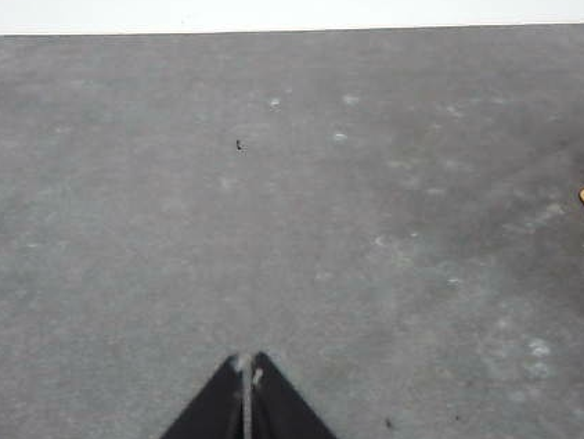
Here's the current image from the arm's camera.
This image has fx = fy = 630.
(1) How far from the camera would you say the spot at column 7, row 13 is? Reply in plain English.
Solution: The estimated depth of the spot at column 7, row 13 from the camera is 67.7 cm.
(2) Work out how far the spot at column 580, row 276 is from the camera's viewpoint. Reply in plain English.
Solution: The spot at column 580, row 276 is at a depth of 34.2 cm.
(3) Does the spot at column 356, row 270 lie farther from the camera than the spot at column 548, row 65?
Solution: no
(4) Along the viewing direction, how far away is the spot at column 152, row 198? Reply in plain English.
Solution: The camera sees the spot at column 152, row 198 at a depth of 40.3 cm.
